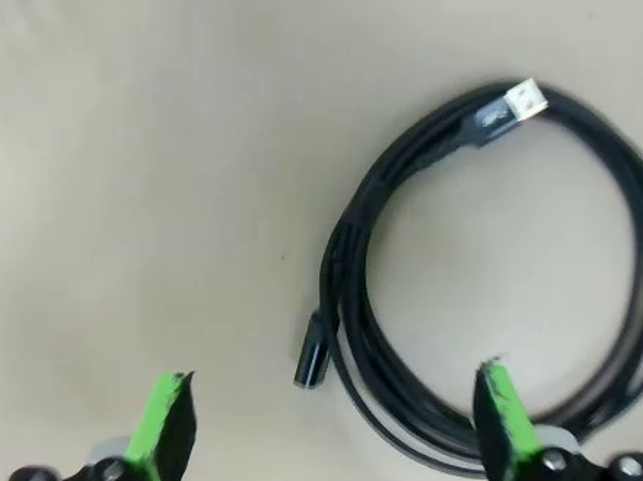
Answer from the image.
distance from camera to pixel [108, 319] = 0.237 m.
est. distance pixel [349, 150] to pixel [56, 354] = 0.177 m.
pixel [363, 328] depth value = 0.224 m.
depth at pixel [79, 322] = 0.238 m.
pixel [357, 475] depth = 0.242 m.
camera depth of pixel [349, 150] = 0.220 m.
